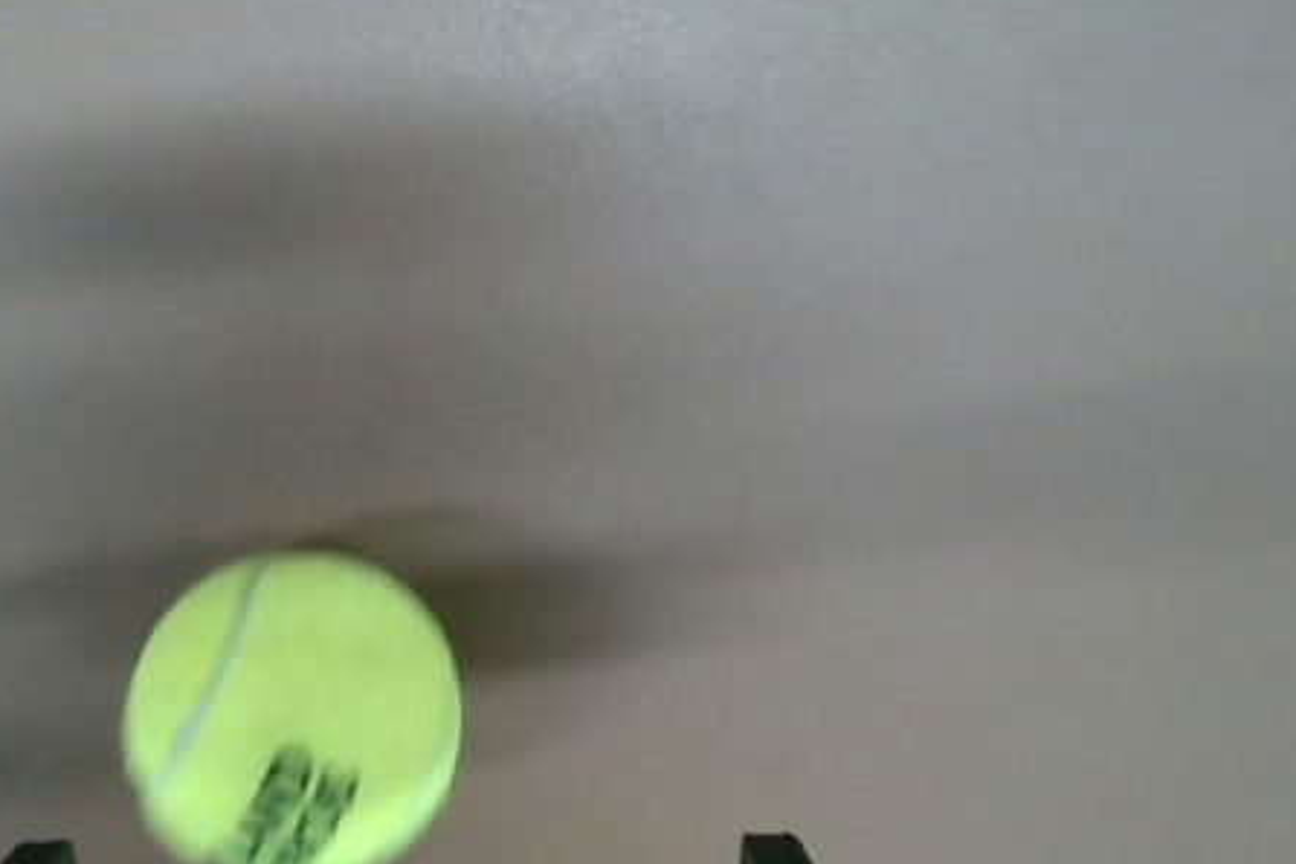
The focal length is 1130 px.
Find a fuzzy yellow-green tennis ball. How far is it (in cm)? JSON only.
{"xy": [294, 688], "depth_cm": 21.3}
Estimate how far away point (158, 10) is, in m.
0.226
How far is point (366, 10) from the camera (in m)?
0.227
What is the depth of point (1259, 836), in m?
0.284
